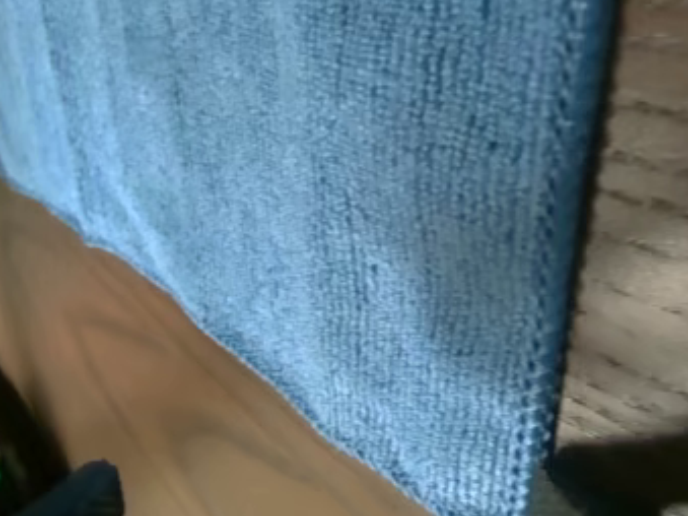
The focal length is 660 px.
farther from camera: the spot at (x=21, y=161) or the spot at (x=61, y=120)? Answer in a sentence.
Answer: Between the spot at (x=21, y=161) and the spot at (x=61, y=120), the more distant from the lens is the spot at (x=21, y=161).
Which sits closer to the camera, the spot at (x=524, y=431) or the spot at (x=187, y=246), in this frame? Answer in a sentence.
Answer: Between the spot at (x=187, y=246) and the spot at (x=524, y=431), the nearer to the camera turns out to be the spot at (x=524, y=431).
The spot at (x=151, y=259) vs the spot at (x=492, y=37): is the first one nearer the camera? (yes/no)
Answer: No.
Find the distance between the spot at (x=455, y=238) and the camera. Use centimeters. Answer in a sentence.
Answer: The spot at (x=455, y=238) appears at a camera distance of 9.2 centimetres.
